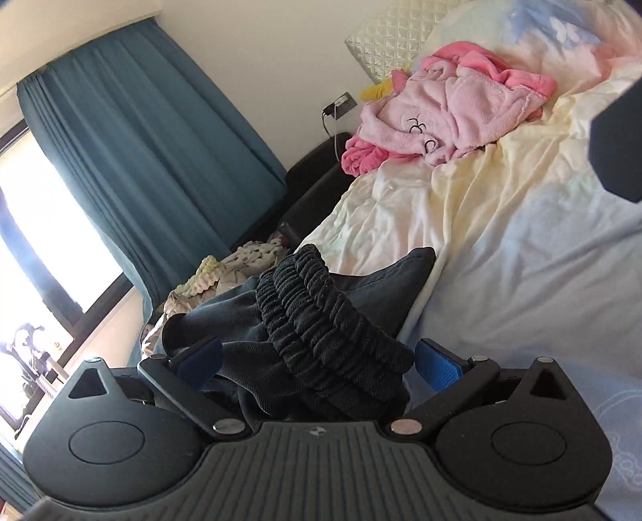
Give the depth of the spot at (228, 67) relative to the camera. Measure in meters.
1.47 m
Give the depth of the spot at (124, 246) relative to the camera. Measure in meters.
1.19 m
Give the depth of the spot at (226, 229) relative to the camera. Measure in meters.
1.57 m
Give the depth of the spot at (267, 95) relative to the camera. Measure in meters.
1.51 m
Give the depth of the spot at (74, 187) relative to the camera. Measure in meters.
1.07 m
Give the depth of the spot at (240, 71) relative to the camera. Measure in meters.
1.46 m
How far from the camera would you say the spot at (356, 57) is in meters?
1.02 m
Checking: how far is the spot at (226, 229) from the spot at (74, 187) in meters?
0.88 m
